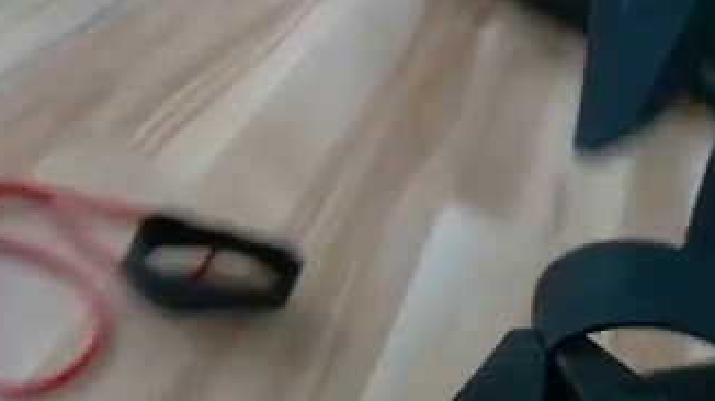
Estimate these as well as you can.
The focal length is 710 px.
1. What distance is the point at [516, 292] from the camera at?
29.1 centimetres
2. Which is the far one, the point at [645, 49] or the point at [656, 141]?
the point at [656, 141]
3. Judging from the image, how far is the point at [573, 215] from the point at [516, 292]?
6.7 centimetres
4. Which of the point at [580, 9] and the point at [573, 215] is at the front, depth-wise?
the point at [573, 215]
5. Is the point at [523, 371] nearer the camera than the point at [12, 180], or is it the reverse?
the point at [523, 371]
